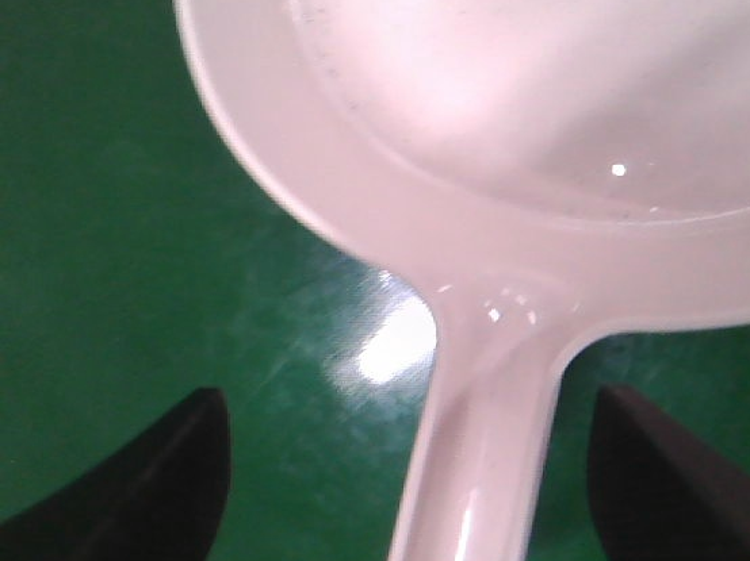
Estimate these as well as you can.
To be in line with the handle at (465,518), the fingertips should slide 11 millimetres right.
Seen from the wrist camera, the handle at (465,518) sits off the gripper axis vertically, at 38 millimetres down.
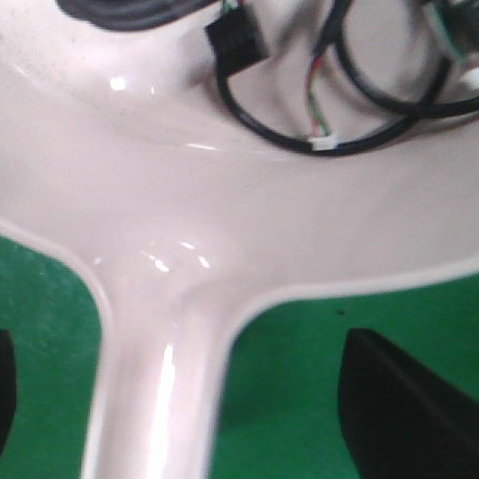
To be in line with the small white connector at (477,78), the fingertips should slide 82 millimetres right.
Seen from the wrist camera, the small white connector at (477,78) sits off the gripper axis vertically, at 56 millimetres up.
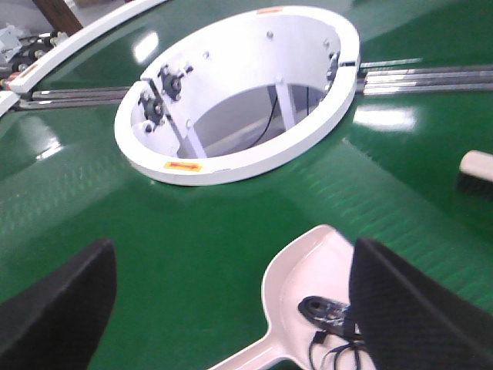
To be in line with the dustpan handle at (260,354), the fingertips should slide 29 millimetres right.
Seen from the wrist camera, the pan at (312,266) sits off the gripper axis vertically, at 256 millimetres down.
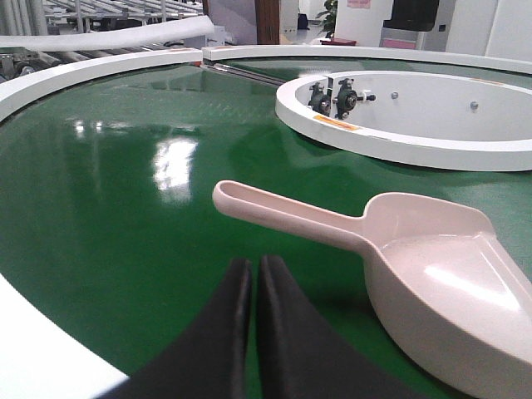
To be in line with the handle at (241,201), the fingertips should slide 7 millimetres left.
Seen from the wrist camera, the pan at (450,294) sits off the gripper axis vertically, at 147 millimetres down.
